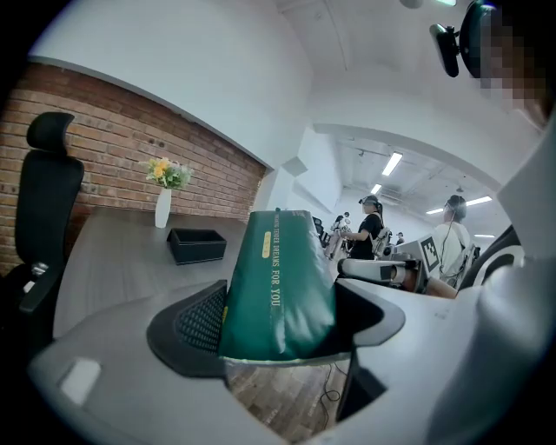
(1) Work out how far the container near 197,246 is from the camera's viewpoint. Answer "none" if you can't see it.
Solution: Looks like 41 cm.
(2) In terms of depth, which comes first from the camera: the surface at 240,211 or the surface at 212,153?
Solution: The surface at 212,153.
